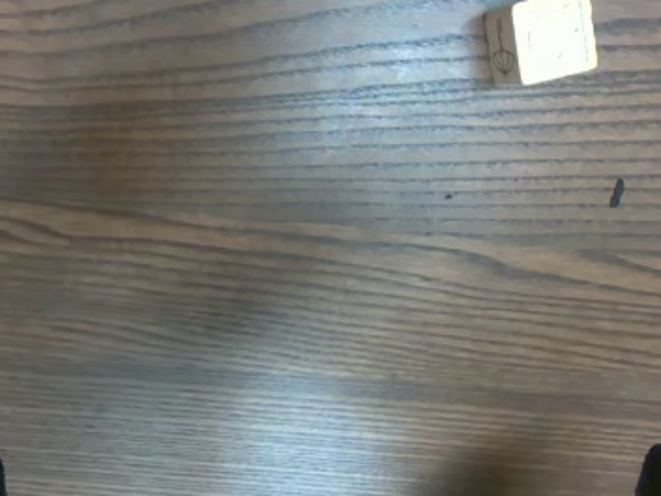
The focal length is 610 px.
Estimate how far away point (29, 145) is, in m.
0.254
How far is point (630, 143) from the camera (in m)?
0.269
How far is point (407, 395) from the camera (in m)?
0.296
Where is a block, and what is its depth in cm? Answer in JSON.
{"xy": [540, 32], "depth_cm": 22.4}
